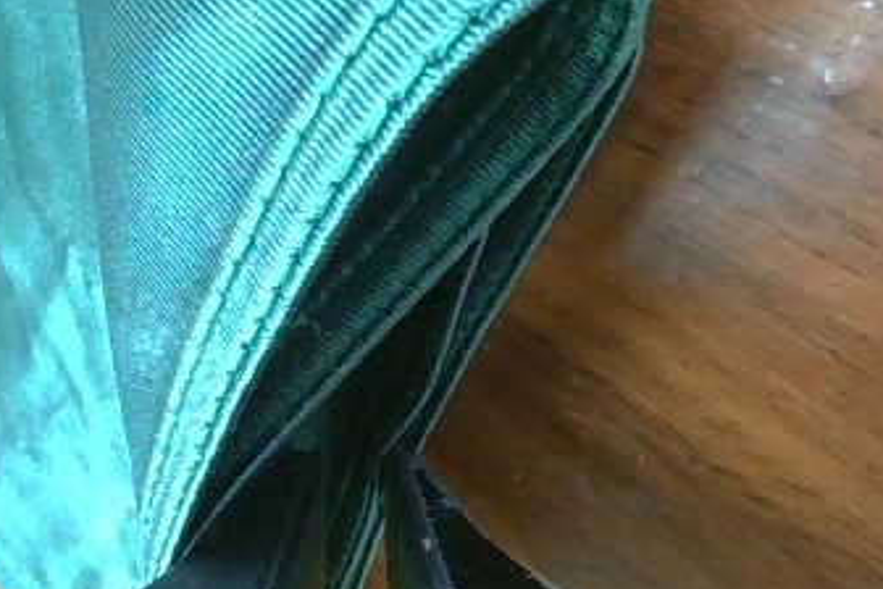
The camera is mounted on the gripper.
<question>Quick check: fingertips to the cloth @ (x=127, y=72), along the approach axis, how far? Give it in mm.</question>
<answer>11 millimeters</answer>
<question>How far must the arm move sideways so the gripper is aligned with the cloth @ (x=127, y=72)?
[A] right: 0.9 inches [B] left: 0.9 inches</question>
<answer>B</answer>
